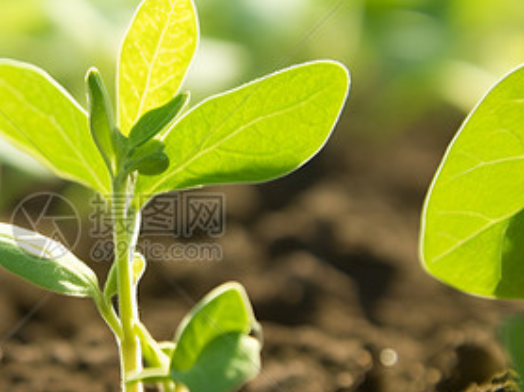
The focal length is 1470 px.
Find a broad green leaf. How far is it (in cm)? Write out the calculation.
Pixel: (253, 129)
Endpoints: (138, 185), (347, 83)
Apparent size = √((347 − 138)² + (185 − 83)²) = 233 px
Real size ≈ 5.4 cm
Distance = focal length × real size / apparent size = 1470 × 5.4 / 233 = 34.1 cm
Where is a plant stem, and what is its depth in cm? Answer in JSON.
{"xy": [129, 334], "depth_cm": 34.8}
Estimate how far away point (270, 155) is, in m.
0.344
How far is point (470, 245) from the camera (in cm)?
35.3
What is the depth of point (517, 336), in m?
0.319
